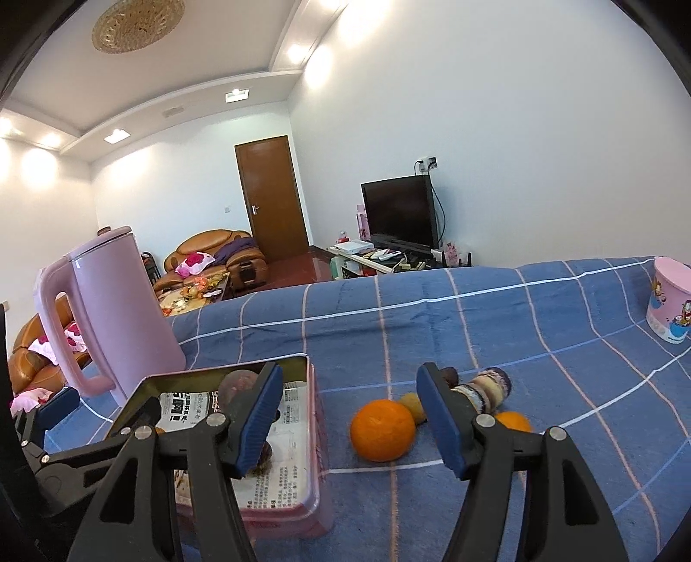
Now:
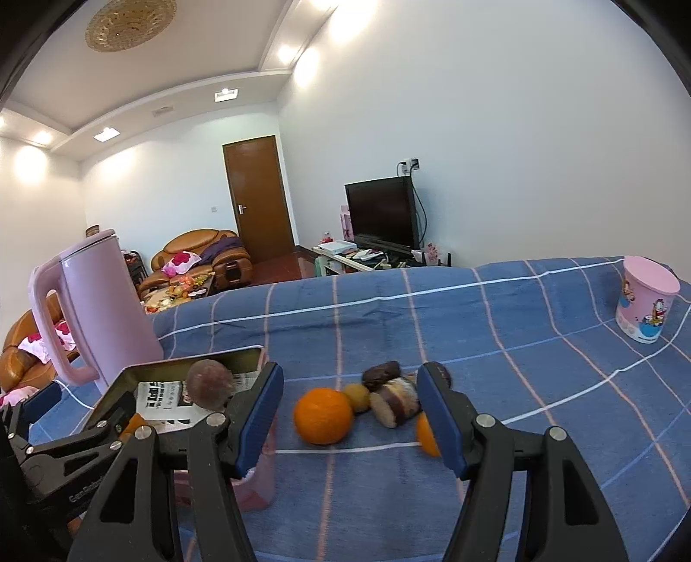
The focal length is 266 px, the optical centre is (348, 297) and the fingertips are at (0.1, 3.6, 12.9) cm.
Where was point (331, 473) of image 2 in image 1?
[396, 492]
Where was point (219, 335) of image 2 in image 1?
[249, 341]
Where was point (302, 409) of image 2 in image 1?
[361, 424]
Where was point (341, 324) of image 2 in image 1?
[387, 328]
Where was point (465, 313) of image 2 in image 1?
[512, 315]
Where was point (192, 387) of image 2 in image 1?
[226, 400]
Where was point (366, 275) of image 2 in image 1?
[408, 276]
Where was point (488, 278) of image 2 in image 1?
[531, 279]
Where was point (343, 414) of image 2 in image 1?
[408, 428]
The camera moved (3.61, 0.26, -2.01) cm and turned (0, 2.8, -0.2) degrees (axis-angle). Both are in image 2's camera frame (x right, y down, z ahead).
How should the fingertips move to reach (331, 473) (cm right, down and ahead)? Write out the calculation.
Same point in image 1: (396, 492)
Lens distortion: too large to triangulate
Estimated depth ≈ 16.0 cm
Right of the camera ≈ -1.2 cm
Down from the camera ≈ 12.5 cm
Offset = (right, down, depth) − fingertips = (-1.2, 12.5, 16.0) − (0.1, 3.6, 12.9) = (-1.3, 8.9, 3.1) cm
Between the fingers? no
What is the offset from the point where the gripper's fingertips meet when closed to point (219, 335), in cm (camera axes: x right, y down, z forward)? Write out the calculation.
Same point in image 1: (249, 341)
Lens distortion: too large to triangulate
Estimated depth ≈ 33.1 cm
Right of the camera ≈ -17.6 cm
Down from the camera ≈ 5.2 cm
Offset = (right, down, depth) − fingertips = (-17.6, 5.2, 33.1) − (0.1, 3.6, 12.9) = (-17.7, 1.6, 20.2) cm
Between the fingers? no
